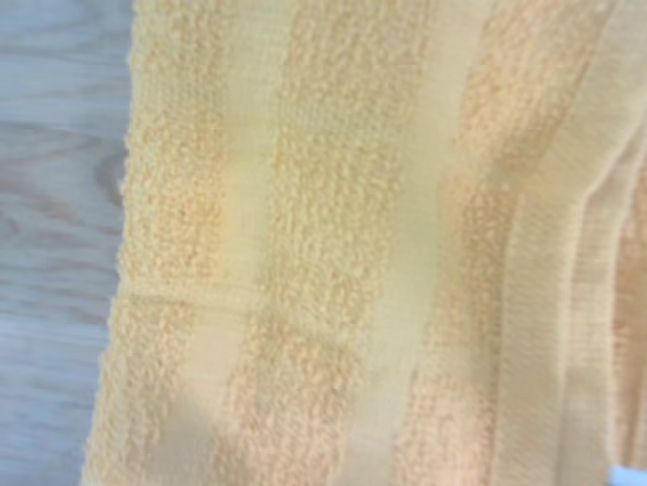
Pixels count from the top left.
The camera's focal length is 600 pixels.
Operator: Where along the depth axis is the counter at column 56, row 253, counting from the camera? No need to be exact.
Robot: From the lens, the counter at column 56, row 253 is about 17 cm away.
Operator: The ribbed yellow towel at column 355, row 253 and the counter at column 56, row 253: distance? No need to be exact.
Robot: As the crow flies, the ribbed yellow towel at column 355, row 253 to the counter at column 56, row 253 is 8 cm.
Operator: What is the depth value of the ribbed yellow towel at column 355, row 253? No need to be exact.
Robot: The z-distance from the camera to the ribbed yellow towel at column 355, row 253 is 16 cm.
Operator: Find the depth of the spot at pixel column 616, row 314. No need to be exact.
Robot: The spot at pixel column 616, row 314 has a depth from the camera of 16 cm.
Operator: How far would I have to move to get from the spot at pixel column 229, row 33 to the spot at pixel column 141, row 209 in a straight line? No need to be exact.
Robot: distance from the spot at pixel column 229, row 33 to the spot at pixel column 141, row 209 is roughly 5 cm
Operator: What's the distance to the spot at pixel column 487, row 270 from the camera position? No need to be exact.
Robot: The distance from the camera to the spot at pixel column 487, row 270 is 16 cm.
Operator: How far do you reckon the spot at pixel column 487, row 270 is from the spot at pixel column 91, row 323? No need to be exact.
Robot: The vector from the spot at pixel column 487, row 270 to the spot at pixel column 91, row 323 has a length of 11 cm.
